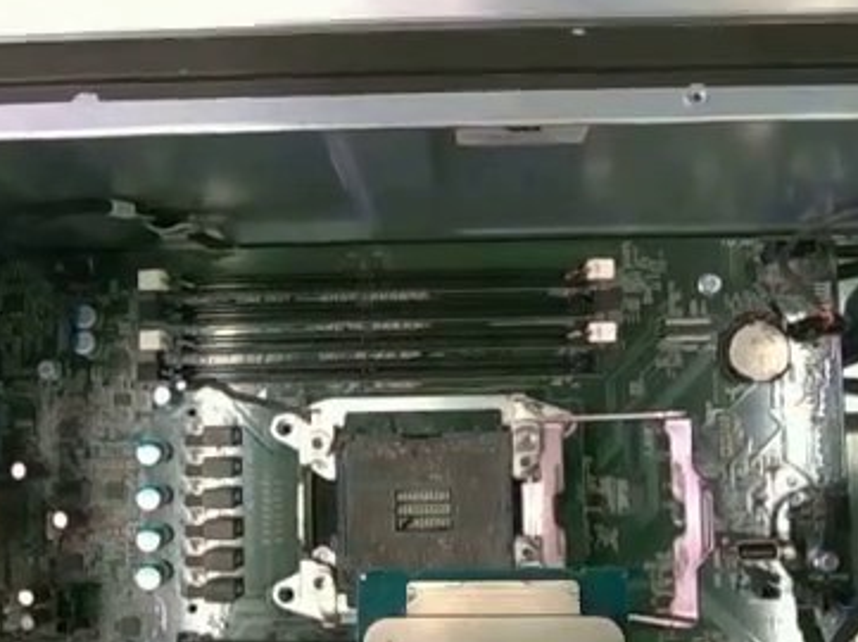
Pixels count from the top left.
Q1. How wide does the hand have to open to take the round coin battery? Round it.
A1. 2 cm

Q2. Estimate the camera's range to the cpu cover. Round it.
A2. 32 cm

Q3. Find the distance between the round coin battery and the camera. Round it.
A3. 32 cm

